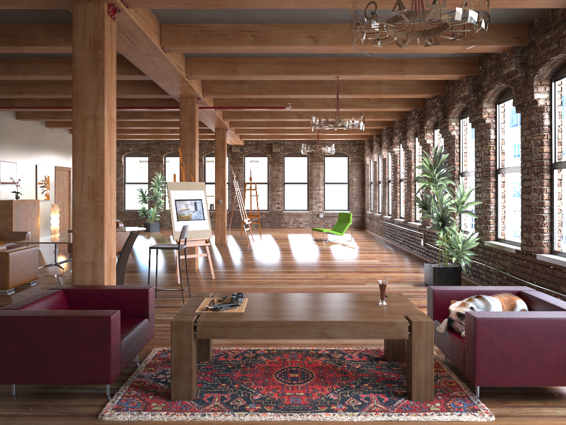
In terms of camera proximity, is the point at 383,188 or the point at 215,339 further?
the point at 383,188

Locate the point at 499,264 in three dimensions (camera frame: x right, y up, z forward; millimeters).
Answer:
(2933, -1005, 6619)

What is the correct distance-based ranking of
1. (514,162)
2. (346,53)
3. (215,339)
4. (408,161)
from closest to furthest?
(215,339) → (514,162) → (346,53) → (408,161)

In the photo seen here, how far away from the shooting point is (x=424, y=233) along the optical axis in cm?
1018

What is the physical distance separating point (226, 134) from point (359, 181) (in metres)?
6.38

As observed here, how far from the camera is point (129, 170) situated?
59.6 feet

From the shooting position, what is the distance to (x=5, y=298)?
6.45 m

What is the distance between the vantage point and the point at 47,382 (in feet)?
10.5

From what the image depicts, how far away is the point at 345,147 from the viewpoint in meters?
17.9

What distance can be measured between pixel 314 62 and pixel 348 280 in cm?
340

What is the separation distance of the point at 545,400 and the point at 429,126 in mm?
7322

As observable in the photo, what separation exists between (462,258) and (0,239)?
8972 mm

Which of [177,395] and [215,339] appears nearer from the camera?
[177,395]

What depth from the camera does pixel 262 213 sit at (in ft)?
58.9

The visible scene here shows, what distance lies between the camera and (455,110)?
838 cm

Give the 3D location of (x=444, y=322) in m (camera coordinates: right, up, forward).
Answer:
(1.22, -1.01, 3.72)

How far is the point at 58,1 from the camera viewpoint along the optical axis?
4434 millimetres

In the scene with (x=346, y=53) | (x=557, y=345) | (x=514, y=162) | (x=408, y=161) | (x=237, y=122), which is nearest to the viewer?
(x=557, y=345)

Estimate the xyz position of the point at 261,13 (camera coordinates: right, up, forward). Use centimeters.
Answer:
(-24, 196, 546)

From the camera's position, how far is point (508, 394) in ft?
11.2

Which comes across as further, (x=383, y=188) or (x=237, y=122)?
(x=383, y=188)

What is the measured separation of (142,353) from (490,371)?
2.80m

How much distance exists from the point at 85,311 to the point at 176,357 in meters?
0.70
